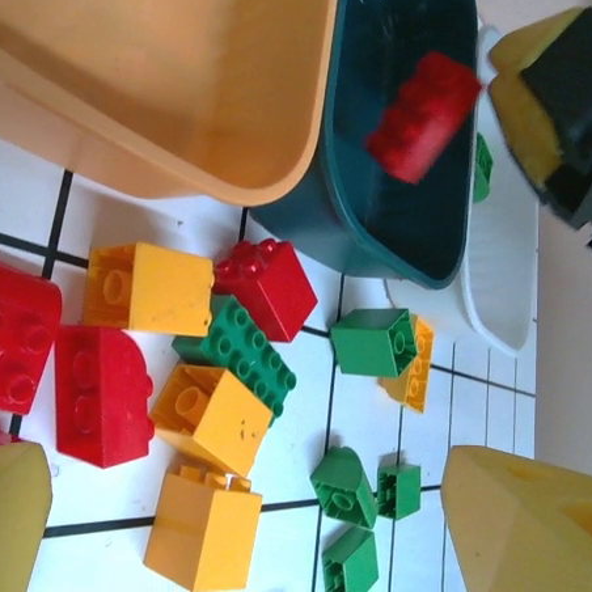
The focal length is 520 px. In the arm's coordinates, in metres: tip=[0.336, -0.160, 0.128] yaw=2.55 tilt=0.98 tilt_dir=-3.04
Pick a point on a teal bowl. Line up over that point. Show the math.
Teal bowl: pixel (398, 224)
Where the gripper would land: (1, 412)
Error right in the picture ≈ 0.261 m
Error up in the picture ≈ 0.099 m
Picture right, in the arm's axes = (cos(yaw), sin(yaw)) = (cos(2.55), sin(2.55)) = (-0.830, 0.558)
Picture up, in the arm's axes = (-sin(yaw), cos(yaw)) = (-0.558, -0.830)
Move = error right * picture right + error up * picture up = 0.261 * (-0.830, 0.558) + 0.099 * (-0.558, -0.830) = (-0.272, 0.063) m
New position = tip + move = (0.336, -0.160) + (-0.272, 0.063) = (0.064, -0.097) m
Length of the move = sqrt((-0.272)^2 + 0.063^2) = 0.279 m
Lined up before moving (within 0.02 m)? 0.279 >= 0.02, so no
